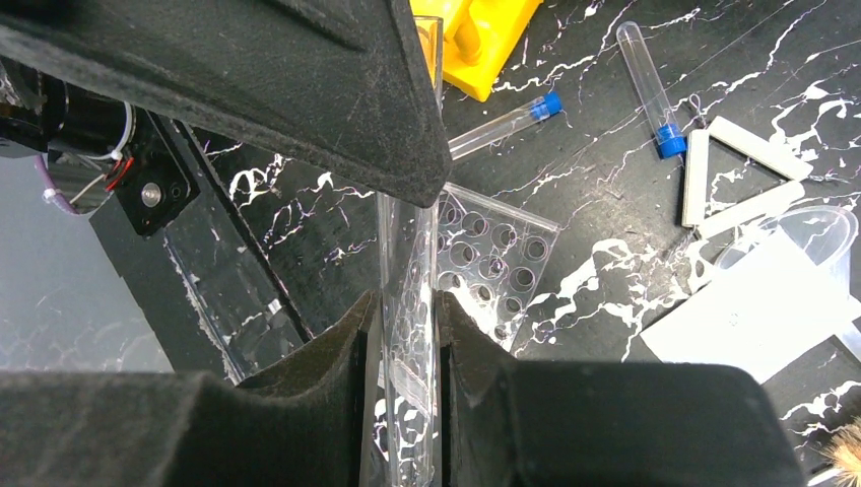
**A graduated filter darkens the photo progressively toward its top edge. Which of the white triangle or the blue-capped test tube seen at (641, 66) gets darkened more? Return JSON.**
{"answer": "the blue-capped test tube"}

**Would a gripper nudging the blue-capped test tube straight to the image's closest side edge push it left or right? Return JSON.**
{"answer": "right"}

